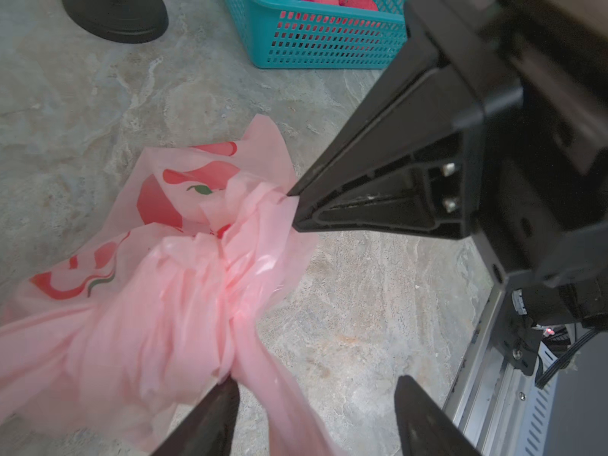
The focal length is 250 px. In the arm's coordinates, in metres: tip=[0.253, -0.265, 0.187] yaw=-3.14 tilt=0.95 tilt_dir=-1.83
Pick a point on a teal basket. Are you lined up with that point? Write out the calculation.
Teal basket: pixel (294, 34)
Spot straight below the gripper: (258, 371)
Error right in the picture ≈ 0.000 m
Error up in the picture ≈ 0.378 m
Picture right, in the arm's axes = (cos(yaw), sin(yaw)) = (cos(-3.14), sin(-3.14)) = (-1.000, -0.002)
Picture up, in the arm's axes = (-sin(yaw), cos(yaw)) = (0.002, -1.000)
Move = error right × picture right + error up × picture up = 0.000 × (-1.000, -0.002) + 0.378 × (0.002, -1.000) = (0.001, -0.378) m
New position = tip + move = (0.253, -0.265) + (0.001, -0.378) = (0.254, -0.643) m
Distance to move = √(0.001² + (-0.378)²) = 0.378 m
Lined up (within 0.02 m)? 0.378 ≥ 0.02, so no
